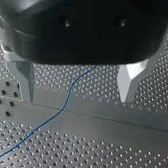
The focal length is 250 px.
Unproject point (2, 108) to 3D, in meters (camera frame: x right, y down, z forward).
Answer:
(-0.188, 0.057, 0.570)

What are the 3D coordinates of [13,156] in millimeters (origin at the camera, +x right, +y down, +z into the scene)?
(-140, 146, 500)

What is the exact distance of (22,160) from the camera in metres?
0.492

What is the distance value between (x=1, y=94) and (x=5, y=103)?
1.20 inches

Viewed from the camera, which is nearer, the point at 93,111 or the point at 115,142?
the point at 115,142

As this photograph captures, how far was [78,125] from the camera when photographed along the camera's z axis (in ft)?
1.891

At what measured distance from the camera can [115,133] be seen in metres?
0.580

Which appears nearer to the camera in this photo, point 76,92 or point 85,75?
point 76,92

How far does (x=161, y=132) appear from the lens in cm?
60.5

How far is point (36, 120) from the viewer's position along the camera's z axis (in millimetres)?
565

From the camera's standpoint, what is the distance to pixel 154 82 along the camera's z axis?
0.720m

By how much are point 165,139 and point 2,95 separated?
38.6 centimetres

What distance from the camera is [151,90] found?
0.698m

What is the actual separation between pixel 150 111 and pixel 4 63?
39.8 centimetres

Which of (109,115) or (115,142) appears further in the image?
(109,115)

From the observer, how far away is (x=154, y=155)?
1.826 ft

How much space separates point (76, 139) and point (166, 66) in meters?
0.383
